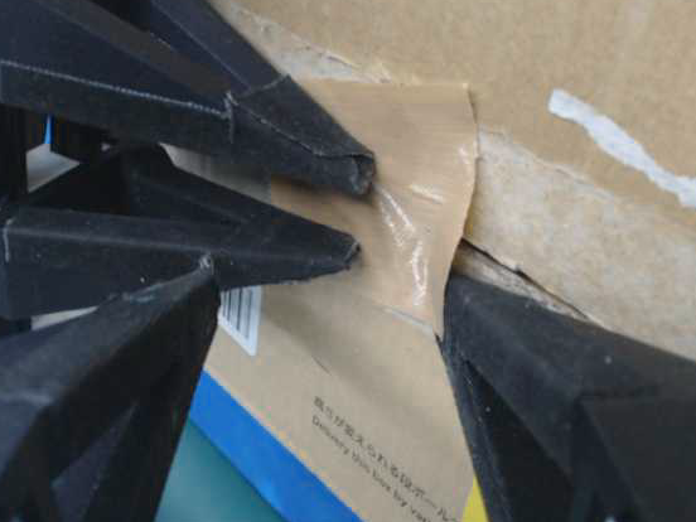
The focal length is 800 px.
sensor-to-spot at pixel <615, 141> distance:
5.1 inches.
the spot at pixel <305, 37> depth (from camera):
6.8 inches.
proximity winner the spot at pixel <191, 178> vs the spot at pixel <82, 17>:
The spot at pixel <82, 17>.
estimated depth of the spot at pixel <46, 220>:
6.3 inches.
